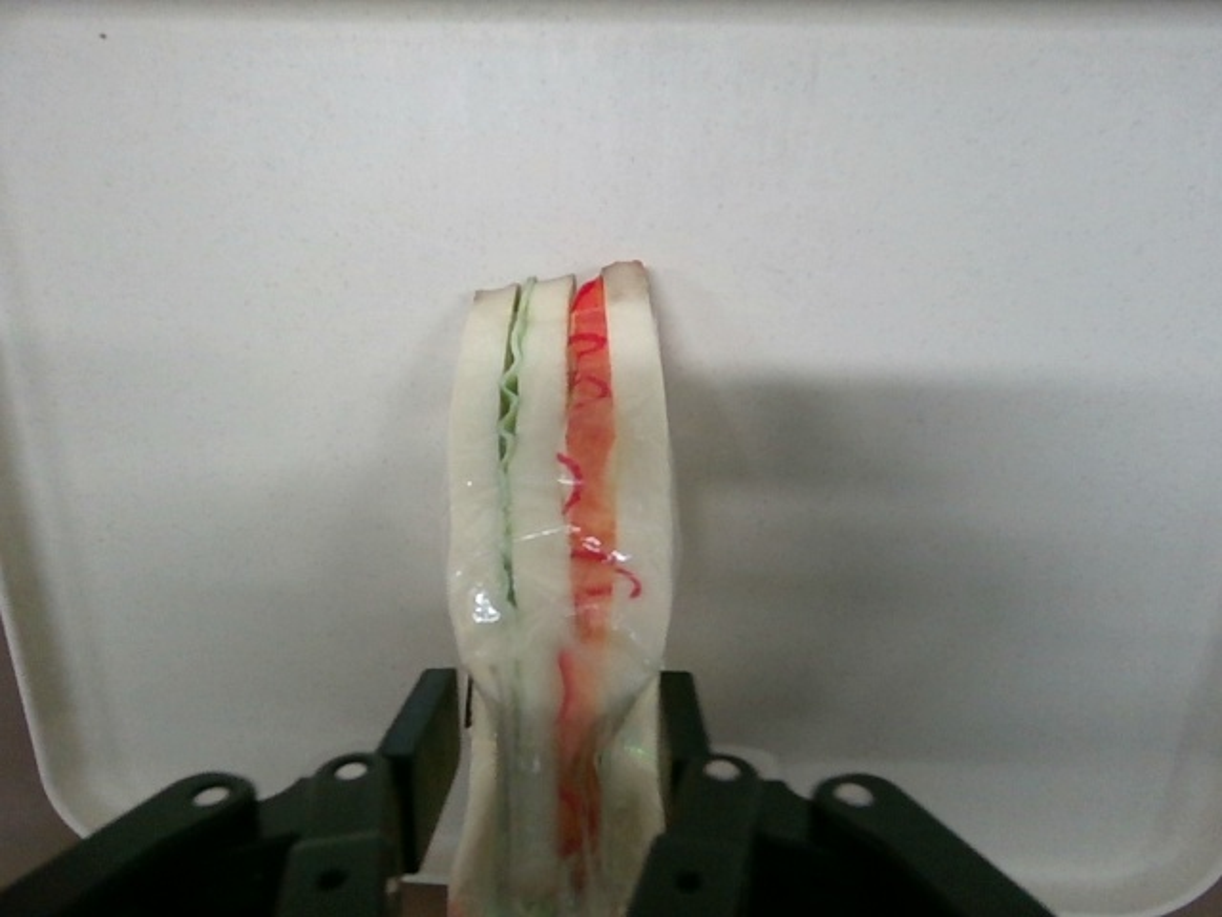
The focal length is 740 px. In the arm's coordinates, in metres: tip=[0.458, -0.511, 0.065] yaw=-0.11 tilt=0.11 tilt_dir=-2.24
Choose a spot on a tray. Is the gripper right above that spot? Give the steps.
Tray: pixel (923, 224)
Where the gripper would land: (561, 705)
Error right in the image ≈ 0.089 m
Error up in the image ≈ 0.103 m
Image right, in the arm's axes = (cos(yaw), sin(yaw)) = (cos(-0.11), sin(-0.11)) = (0.994, -0.110)
Image up, in the arm's axes = (-sin(yaw), cos(yaw)) = (0.110, 0.994)
Move = error right · image right + error up · image up = 0.089 · (0.994, -0.110) + 0.103 · (0.110, 0.994) = (0.100, 0.093) m
Goal = tip + move = (0.458, -0.511) + (0.100, 0.093) = (0.558, -0.418) m
Distance to move = √(0.100² + 0.093²) = 0.137 m
Lined up (within 0.02 m)? 0.137 ≥ 0.02, so no
